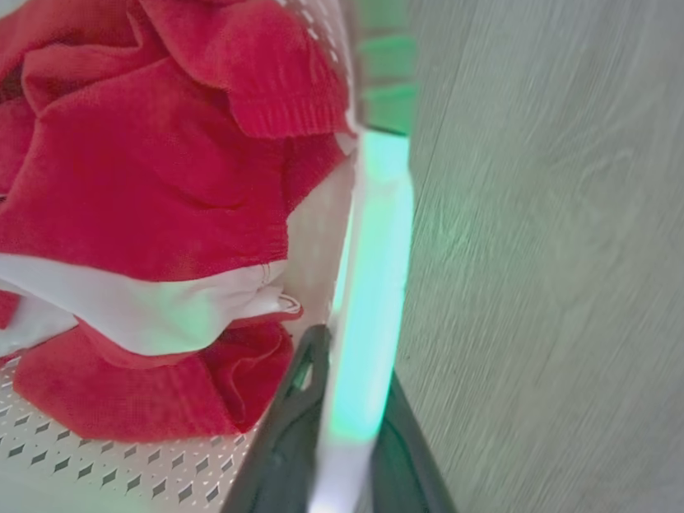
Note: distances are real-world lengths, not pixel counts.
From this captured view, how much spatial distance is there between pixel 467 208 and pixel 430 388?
139 mm

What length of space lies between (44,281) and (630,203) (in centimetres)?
32.2

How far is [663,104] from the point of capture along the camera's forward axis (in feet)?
0.81

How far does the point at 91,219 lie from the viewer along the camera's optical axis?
15.3 centimetres

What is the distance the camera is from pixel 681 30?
0.24m

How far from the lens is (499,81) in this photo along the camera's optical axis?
26.1cm

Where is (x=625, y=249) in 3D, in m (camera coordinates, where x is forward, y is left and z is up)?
(0.268, -0.187, 0.004)

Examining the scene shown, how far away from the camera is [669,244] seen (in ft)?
0.86

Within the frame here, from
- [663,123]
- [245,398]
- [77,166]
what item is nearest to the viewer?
[77,166]

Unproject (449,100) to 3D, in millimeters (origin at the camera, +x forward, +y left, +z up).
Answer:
(268, -69, 102)

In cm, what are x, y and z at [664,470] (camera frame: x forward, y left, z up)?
(29.7, -24.3, -16.1)

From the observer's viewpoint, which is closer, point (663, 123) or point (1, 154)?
point (1, 154)

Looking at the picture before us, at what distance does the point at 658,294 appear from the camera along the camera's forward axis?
270 millimetres

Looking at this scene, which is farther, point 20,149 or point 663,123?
point 663,123

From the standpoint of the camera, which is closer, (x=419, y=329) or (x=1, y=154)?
(x=1, y=154)

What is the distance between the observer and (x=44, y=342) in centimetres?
19.2

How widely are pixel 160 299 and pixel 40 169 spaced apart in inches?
2.55

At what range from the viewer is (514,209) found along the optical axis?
0.902 ft

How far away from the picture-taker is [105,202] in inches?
6.05

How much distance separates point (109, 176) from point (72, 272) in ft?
0.13

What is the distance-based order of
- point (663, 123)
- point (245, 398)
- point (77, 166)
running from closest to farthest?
point (77, 166)
point (245, 398)
point (663, 123)

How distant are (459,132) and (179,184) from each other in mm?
189

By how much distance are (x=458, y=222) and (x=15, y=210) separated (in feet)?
0.80
